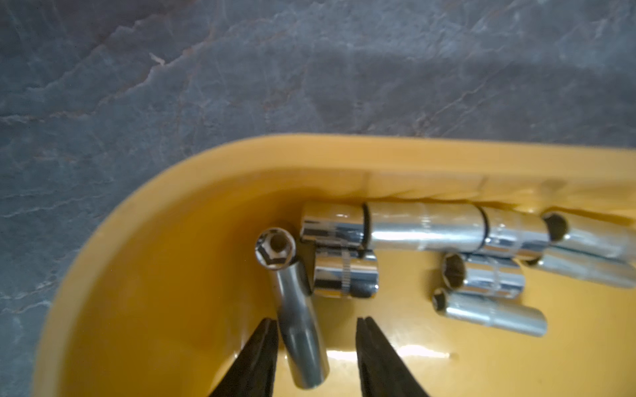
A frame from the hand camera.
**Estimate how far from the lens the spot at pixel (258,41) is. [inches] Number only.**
4.1

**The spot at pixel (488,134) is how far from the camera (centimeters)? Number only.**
11.0

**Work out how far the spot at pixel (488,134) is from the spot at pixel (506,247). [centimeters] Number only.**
5.2

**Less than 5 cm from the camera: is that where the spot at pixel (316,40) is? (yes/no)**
no

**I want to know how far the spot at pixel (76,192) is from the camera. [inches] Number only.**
4.0

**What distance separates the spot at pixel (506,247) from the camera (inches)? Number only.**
3.5

